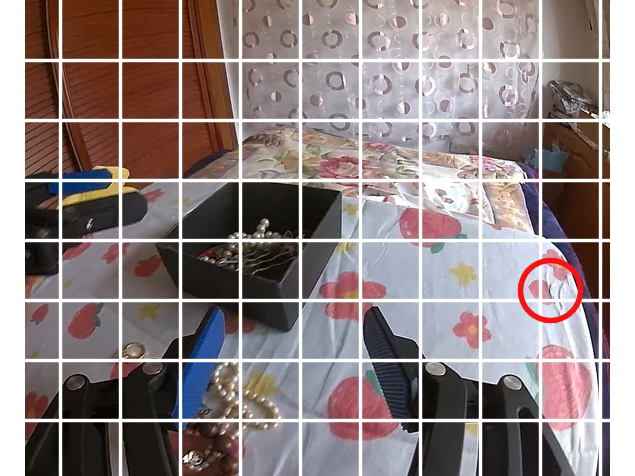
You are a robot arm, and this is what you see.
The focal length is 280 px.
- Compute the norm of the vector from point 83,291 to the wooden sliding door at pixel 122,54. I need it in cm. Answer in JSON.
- {"answer_cm": 92.2}
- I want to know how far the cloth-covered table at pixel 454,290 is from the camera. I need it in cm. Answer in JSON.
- {"answer_cm": 23.0}
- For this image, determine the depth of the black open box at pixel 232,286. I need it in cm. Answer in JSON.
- {"answer_cm": 19.5}
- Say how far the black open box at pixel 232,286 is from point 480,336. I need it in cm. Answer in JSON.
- {"answer_cm": 19.9}
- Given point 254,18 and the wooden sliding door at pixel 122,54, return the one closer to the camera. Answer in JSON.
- {"answer": "wooden sliding door at pixel 122,54"}
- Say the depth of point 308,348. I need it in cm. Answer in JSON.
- {"answer_cm": 19.5}
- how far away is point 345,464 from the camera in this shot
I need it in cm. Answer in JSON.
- {"answer_cm": 12.5}
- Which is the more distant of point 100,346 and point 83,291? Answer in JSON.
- {"answer": "point 83,291"}
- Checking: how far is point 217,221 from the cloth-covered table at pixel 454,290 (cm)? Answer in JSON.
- {"answer_cm": 24.7}
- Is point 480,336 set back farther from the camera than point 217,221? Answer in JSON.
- {"answer": false}
